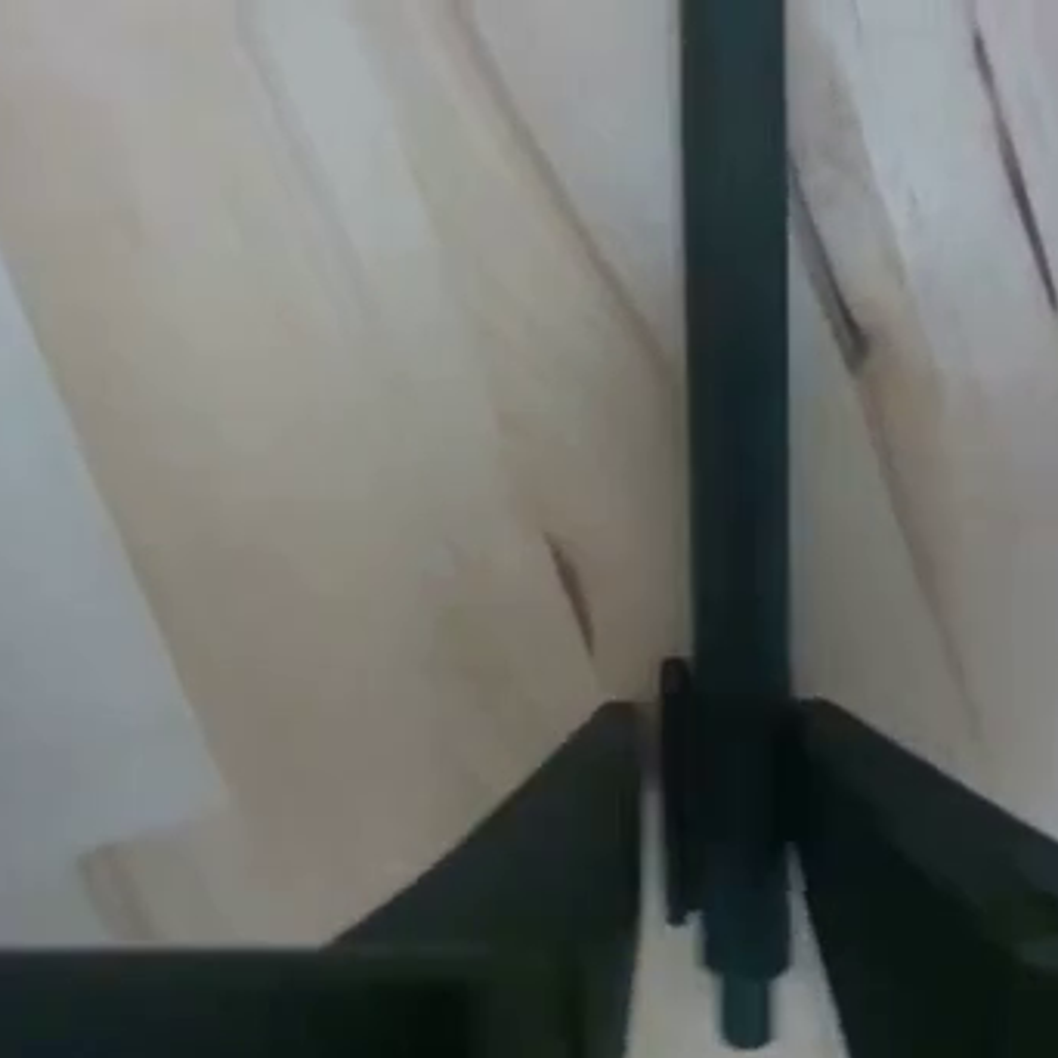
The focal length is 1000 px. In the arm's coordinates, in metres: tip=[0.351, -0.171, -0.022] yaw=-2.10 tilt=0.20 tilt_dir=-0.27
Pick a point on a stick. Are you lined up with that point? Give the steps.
Stick: pixel (731, 669)
Spot straight below the gripper: (716, 731)
Offset right in the picture: about 0.001 m
Offset up in the picture: about 0.012 m
Picture right, in the arm's axes = (cos(yaw), sin(yaw)) = (cos(-2.10), sin(-2.10)) = (-0.505, -0.863)
Picture up, in the arm's axes = (-sin(yaw), cos(yaw)) = (0.863, -0.505)
Move = offset right * picture right + offset up * picture up = 0.001 * (-0.505, -0.863) + 0.012 * (0.863, -0.505) = (0.010, -0.007) m
New position = tip + move = (0.351, -0.171) + (0.010, -0.007) = (0.361, -0.178) m
Distance to move = sqrt(0.010^2 + (-0.007)^2) = 0.012 m
Lined up (within 0.02 m)? 0.012 < 0.02, so yes
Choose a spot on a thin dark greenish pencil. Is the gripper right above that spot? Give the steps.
Thin dark greenish pencil: pixel (731, 369)
Spot straight below the gripper: (716, 731)
Offset right in the picture: about 0.000 m
Offset up in the picture: about 0.038 m
Picture right, in the arm's axes = (cos(yaw), sin(yaw)) = (cos(-2.10), sin(-2.10)) = (-0.505, -0.863)
Picture up, in the arm's axes = (-sin(yaw), cos(yaw)) = (0.863, -0.505)
Move = offset right * picture right + offset up * picture up = 0.000 * (-0.505, -0.863) + 0.038 * (0.863, -0.505) = (0.033, -0.019) m
New position = tip + move = (0.351, -0.171) + (0.033, -0.019) = (0.384, -0.190) m
Distance to move = sqrt(0.033^2 + (-0.019)^2) = 0.038 m
Lined up (within 0.02 m)? 0.038 >= 0.02, so no
